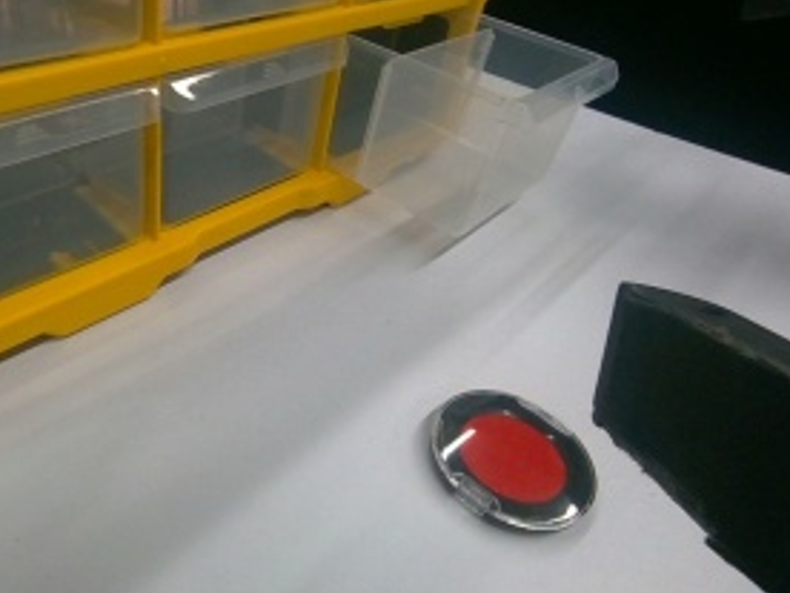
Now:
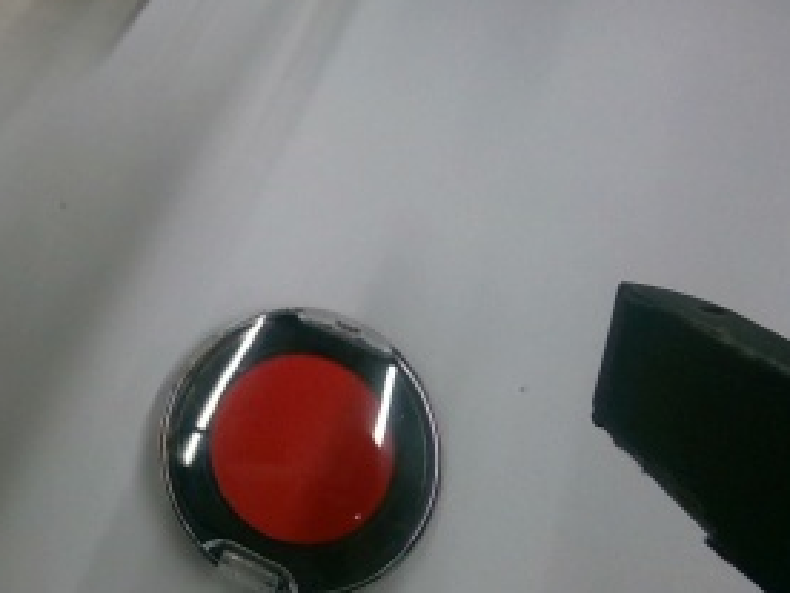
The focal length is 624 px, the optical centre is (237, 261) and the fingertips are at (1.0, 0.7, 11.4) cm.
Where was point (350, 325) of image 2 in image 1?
[546, 413]
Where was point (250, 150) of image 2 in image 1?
[497, 327]
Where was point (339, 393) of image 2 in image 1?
[534, 438]
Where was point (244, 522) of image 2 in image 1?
[475, 476]
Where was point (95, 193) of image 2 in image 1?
[405, 321]
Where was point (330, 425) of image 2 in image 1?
[528, 450]
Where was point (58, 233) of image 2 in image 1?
[382, 332]
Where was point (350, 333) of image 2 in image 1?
[544, 417]
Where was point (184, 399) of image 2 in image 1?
[449, 412]
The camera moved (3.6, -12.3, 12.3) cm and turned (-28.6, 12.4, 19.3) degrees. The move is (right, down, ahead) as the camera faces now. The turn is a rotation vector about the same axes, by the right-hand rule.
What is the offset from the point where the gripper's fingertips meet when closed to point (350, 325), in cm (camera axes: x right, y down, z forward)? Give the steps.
Match in image 1: (546, 413)
Lens distortion: small
Without the rotation = (546, 413) rotated by (28.6, -12.4, -19.3) degrees = (380, 14)
Shift in y = 14 - 325 = -311 px
Pixels from centre = 14 - 261 = -247 px
Depth = (focal length * move down - pixels from centre * move ahead) / shift = (624 * (-12.3) - (-247) * 12.3) / (-311) = (-7675.2 - (-3038.1)) / (-311) = -4637.1 / (-311) = 14.9 cm
Right of the camera = (x - centre x) * depth / focal length = (350 - 237) * 14.9 / 624 = 2.7 cm
Down from the camera = (y - centre y) * depth / focal length = (325 - 261) * 14.9 / 624 = 1.5 cm
Offset = (right, down, depth) - fingertips = (2.7, 1.5, 14.9) - (1.0, 0.7, 11.4) = (1.7, 0.8, 3.5) cm
Between the fingers? no
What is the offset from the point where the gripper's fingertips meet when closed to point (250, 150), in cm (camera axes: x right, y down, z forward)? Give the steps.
Match in image 1: (497, 327)
Lens distortion: small
Without the rotation = (497, 327) rotated by (28.6, -12.4, -19.3) degrees = (321, -61)
Shift in y = -61 - 150 = -211 px
Pixels from centre = -61 - 261 = -322 px
Depth = (focal length * move down - pixels from centre * move ahead) / shift = (624 * (-12.3) - (-322) * 12.3) / (-211) = (-7675.2 - (-3960.6)) / (-211) = -3714.6 / (-211) = 17.6 cm
Right of the camera = (x - centre x) * depth / focal length = (250 - 237) * 17.6 / 624 = 0.4 cm
Down from the camera = (y - centre y) * depth / focal length = (150 - 261) * 17.6 / 624 = -3.1 cm
Offset = (right, down, depth) - fingertips = (0.4, -3.1, 17.6) - (1.0, 0.7, 11.4) = (-0.6, -3.8, 6.2) cm
Between the fingers? no
